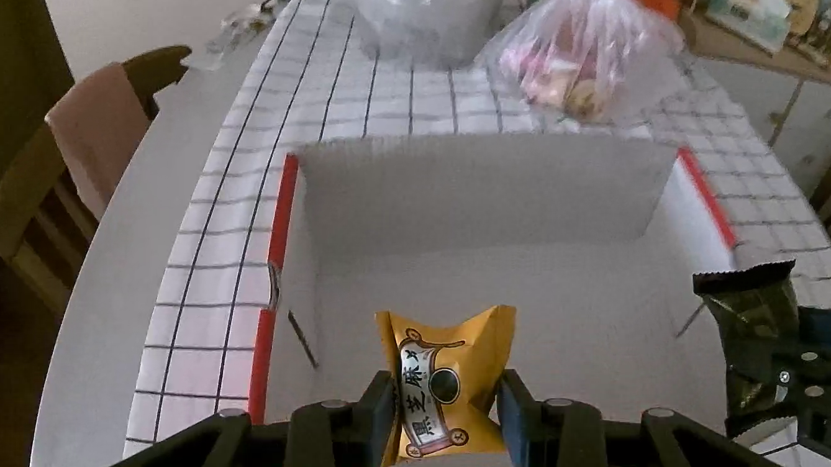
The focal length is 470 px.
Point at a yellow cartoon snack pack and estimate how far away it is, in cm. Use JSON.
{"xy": [445, 371], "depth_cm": 13.5}
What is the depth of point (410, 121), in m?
0.471
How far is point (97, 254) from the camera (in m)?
0.362
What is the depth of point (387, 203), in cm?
32.6
